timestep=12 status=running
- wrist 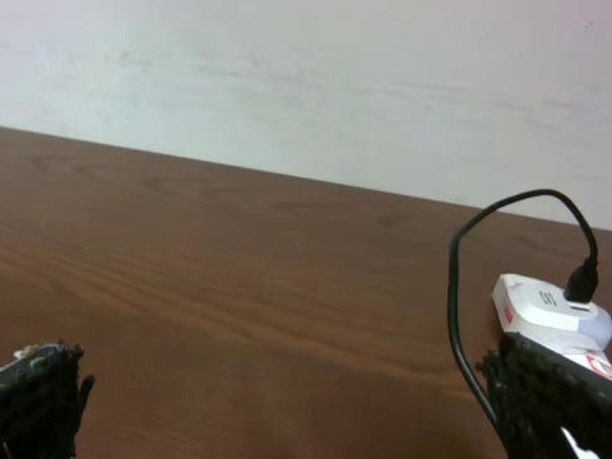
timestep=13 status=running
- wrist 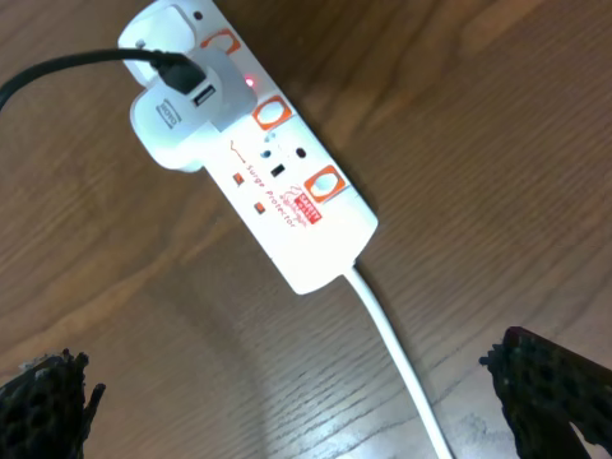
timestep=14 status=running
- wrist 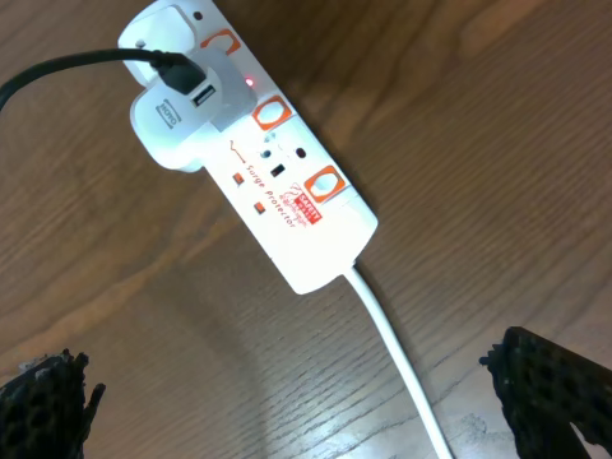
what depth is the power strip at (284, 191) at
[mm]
248

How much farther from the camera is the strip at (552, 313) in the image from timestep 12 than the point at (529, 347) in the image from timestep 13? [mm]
242

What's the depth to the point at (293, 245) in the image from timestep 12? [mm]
469

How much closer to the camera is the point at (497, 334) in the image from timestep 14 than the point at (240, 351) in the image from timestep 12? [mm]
66

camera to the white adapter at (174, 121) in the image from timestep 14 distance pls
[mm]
220

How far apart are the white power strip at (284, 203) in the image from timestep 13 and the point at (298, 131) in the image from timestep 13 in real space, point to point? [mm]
44

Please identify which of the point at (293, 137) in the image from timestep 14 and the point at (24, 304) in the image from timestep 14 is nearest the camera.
point at (293, 137) in the image from timestep 14

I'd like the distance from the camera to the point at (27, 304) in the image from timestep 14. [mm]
298

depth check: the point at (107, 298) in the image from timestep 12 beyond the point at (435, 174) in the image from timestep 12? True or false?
false

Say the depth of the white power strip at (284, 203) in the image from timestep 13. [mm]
248

